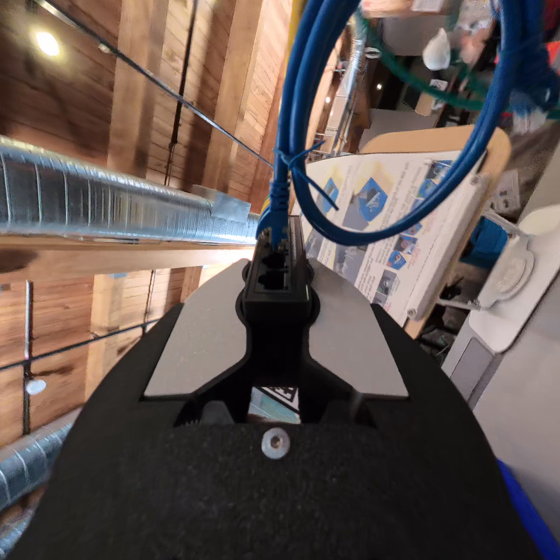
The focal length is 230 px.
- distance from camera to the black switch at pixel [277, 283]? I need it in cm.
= 9.1
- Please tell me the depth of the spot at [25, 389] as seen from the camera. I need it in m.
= 2.236
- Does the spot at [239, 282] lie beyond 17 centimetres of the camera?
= No.
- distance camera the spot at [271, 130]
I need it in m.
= 4.127
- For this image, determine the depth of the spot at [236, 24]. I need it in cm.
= 284.1
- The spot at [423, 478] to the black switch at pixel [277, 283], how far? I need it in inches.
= 2.6
